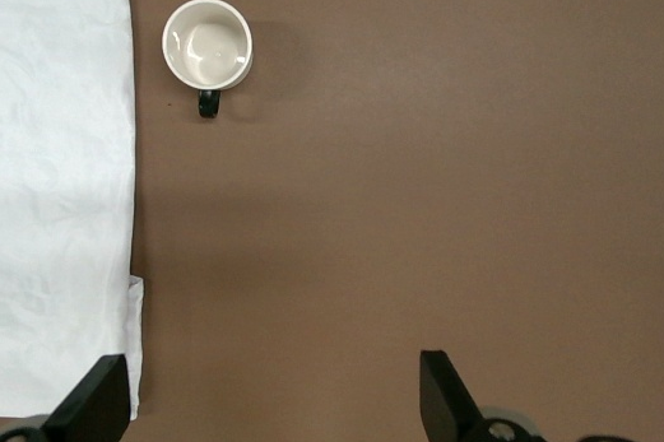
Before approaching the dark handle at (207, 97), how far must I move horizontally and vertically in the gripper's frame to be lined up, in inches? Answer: Left: 3.8in and up: 4.2in.
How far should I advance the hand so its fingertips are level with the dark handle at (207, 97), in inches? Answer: ~15.6in.
